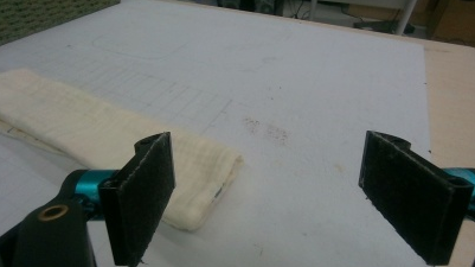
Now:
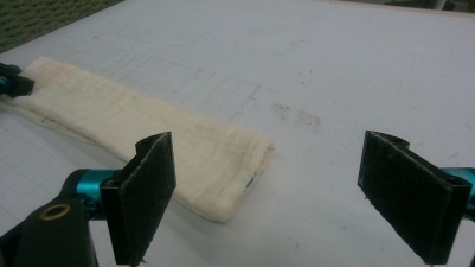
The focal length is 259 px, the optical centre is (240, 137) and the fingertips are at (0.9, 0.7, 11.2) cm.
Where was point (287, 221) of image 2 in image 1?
[253, 228]
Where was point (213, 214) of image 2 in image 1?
[183, 223]
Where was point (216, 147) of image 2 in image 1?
[187, 159]
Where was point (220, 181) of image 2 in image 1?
[191, 191]
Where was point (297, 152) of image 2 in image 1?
[265, 164]
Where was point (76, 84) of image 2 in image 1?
[47, 95]
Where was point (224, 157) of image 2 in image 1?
[195, 168]
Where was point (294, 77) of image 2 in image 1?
[264, 93]
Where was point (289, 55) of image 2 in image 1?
[260, 71]
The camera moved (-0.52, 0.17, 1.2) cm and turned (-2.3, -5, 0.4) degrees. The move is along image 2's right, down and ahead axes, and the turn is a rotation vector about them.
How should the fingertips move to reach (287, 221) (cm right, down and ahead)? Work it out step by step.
Match in image 1: (253, 228)
Lens distortion: small
Corrected for the turn = (253, 228) rotated by (2.3, 5, -0.4) degrees = (276, 217)
Parallax in x = 276 - 287 = -11 px
Pixels from centre = 276 - 240 = 36 px
Depth = (focal length * move right - pixels from centre * move ahead) / parallax = (259 * (-0.52) - 36 * 1.2) / (-11) = (-134.68 - 43.2) / (-11) = -177.88 / (-11) = 16.2 cm
Right of the camera = (x - centre x) * depth / focal length = (287 - 240) * 16.2 / 259 = 2.9 cm
Down from the camera = (y - centre y) * depth / focal length = (221 - 137) * 16.2 / 259 = 5.3 cm
From the fingertips = (right, down, depth) - fingertips = (2.9, 5.3, 16.2) - (0.9, 0.7, 11.2) = (2.0, 4.6, 5.0) cm
Between the fingers? no
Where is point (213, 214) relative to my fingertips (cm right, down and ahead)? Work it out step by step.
Match in image 1: (183, 223)
Lens distortion: small
Corrected for the turn = (183, 223) rotated by (2.3, 5, -0.4) degrees = (207, 211)
Parallax in x = 207 - 213 = -6 px, too small to triangulate
Depth ≈ 15.4 cm
Right of the camera = (x - centre x) * depth / focal length = (213 - 240) * 15.4 / 259 = -1.6 cm
Down from the camera = (y - centre y) * depth / focal length = (214 - 137) * 15.4 / 259 = 4.6 cm
From the fingertips = (right, down, depth) - fingertips = (-1.6, 4.6, 15.4) - (0.9, 0.7, 11.2) = (-2.5, 3.9, 4.2) cm
Between the fingers? no
